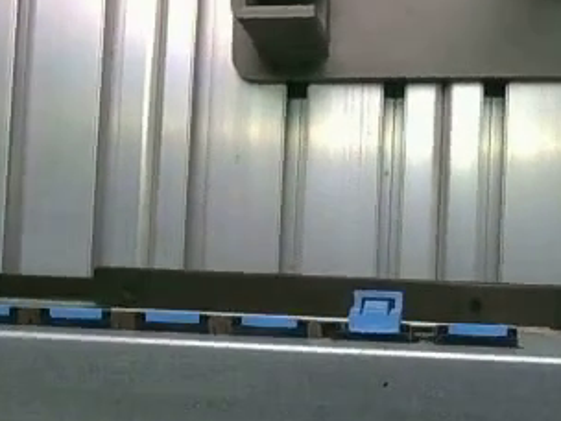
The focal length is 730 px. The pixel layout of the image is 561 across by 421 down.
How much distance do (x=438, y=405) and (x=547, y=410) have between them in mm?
18

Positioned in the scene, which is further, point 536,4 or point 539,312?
point 536,4

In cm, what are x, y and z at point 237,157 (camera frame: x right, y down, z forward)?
(-1.7, -2.1, 30.6)

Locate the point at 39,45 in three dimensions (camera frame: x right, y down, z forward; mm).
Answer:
(-102, -70, 327)

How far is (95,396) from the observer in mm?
127

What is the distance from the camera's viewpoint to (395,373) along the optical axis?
118 mm

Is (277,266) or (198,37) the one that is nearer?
(277,266)

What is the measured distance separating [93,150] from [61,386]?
200 millimetres

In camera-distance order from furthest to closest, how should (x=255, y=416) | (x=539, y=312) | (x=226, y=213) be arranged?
1. (x=226, y=213)
2. (x=539, y=312)
3. (x=255, y=416)

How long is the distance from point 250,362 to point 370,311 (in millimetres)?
41

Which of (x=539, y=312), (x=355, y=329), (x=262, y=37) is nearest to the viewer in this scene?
(x=355, y=329)

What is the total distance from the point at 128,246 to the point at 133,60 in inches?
3.12

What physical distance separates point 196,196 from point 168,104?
0.041 meters

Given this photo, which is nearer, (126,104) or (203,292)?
(203,292)

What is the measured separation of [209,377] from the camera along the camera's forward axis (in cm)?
12.4

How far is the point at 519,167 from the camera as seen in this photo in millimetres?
283

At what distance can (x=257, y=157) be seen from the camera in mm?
304

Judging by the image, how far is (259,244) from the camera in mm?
298

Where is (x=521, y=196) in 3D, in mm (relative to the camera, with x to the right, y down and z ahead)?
(95, -6, 281)

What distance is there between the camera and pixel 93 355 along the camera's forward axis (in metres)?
0.128

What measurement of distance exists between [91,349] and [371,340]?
5.3 cm

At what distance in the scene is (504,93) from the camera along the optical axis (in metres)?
0.289

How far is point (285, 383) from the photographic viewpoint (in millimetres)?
121
